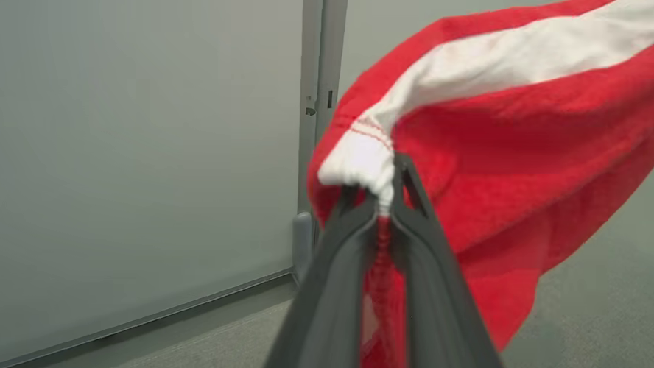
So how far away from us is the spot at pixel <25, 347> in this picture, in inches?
24.5 in

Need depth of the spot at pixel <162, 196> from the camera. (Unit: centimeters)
57.0 cm

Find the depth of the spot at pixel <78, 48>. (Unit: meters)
0.411 m

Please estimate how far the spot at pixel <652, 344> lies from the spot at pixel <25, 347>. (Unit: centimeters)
90.6 cm

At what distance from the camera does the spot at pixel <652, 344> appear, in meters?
0.414 m

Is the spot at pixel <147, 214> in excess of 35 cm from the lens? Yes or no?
yes

